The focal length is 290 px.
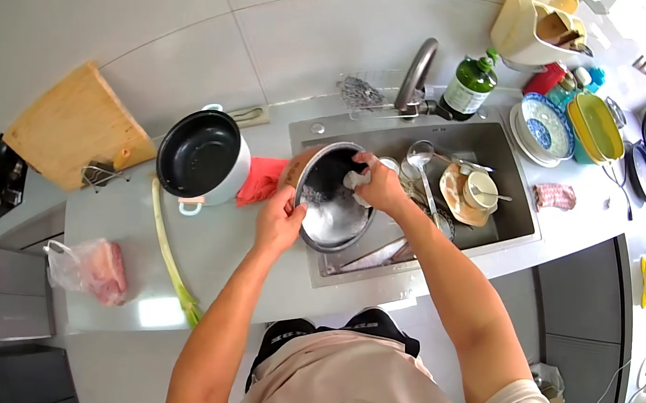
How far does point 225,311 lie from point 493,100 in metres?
0.98

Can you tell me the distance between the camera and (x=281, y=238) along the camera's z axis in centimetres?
45.9

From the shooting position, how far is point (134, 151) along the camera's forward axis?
0.66m

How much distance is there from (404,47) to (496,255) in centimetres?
62.4

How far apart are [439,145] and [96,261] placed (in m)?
1.14

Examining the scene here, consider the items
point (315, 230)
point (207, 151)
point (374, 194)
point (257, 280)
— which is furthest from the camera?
point (207, 151)

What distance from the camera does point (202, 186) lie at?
680mm

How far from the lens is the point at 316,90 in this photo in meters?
0.78

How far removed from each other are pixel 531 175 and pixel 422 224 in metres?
0.68

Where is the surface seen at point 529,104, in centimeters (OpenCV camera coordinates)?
(66.9, -34.2, 72.6)

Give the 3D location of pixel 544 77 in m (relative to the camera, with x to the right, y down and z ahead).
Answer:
(0.734, -0.448, 0.683)

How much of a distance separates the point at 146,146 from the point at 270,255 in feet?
1.66

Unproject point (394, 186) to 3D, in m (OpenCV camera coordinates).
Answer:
(0.125, -0.027, 0.497)

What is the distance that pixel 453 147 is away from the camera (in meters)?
0.95

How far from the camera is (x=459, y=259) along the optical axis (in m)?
0.37

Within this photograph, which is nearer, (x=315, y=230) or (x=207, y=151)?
(x=315, y=230)

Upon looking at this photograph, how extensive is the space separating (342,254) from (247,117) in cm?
49.0

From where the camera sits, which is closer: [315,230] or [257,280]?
[257,280]

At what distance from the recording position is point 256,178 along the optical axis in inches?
27.58

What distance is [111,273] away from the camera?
2.028 feet

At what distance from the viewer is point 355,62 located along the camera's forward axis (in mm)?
733

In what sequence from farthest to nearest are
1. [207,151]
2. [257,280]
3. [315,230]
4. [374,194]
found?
[207,151] > [315,230] > [374,194] > [257,280]
